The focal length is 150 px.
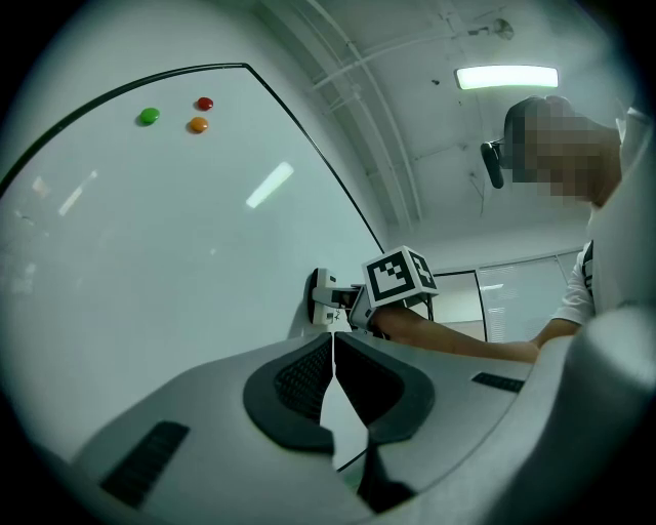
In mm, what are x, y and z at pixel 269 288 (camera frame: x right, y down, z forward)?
(-96, 46, 235)

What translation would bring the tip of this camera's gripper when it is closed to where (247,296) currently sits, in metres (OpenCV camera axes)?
(-0.125, 0.000, 0.093)

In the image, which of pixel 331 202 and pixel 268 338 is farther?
pixel 331 202

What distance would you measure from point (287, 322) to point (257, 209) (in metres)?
0.197

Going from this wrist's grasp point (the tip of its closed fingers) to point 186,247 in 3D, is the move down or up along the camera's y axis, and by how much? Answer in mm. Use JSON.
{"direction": "up", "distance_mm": 68}

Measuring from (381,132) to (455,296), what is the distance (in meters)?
2.336

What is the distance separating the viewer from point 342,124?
5.292ft

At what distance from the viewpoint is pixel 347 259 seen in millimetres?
451

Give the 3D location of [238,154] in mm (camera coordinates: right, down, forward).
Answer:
(-156, -181, 213)

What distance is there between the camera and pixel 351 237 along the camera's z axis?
0.491 m

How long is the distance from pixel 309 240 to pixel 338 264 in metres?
0.118

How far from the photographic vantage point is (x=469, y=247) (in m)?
1.796

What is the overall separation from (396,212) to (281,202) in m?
2.565

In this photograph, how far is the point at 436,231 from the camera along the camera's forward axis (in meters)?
2.222

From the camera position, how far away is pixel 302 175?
34.3cm

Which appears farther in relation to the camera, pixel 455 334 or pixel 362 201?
pixel 362 201

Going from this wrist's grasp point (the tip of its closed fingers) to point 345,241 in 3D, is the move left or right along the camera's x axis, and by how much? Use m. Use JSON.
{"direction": "right", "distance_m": 0.042}

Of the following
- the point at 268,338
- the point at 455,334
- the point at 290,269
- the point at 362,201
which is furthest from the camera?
the point at 362,201

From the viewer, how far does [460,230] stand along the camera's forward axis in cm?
198.5

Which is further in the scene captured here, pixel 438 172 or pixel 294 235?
pixel 438 172

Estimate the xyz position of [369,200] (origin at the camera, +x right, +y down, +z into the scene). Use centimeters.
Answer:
(56.5, -83.6, 206.3)

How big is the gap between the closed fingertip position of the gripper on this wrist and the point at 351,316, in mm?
93

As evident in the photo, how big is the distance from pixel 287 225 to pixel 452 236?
2661 millimetres

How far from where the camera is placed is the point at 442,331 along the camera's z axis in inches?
6.26

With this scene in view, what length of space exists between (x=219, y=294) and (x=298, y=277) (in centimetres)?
14.3

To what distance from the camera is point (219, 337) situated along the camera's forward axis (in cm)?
16.1

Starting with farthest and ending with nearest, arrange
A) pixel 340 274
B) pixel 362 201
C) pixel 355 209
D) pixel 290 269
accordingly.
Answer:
pixel 362 201 → pixel 355 209 → pixel 340 274 → pixel 290 269
